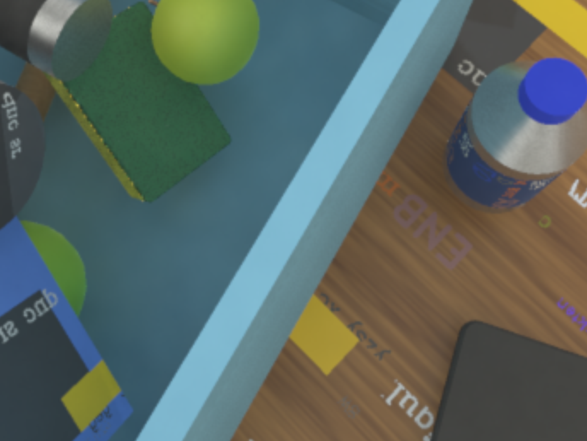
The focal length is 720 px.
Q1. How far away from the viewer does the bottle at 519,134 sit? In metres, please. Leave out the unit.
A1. 0.363

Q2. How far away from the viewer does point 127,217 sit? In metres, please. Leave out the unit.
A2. 0.467

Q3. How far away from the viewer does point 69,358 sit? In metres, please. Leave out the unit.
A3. 0.341

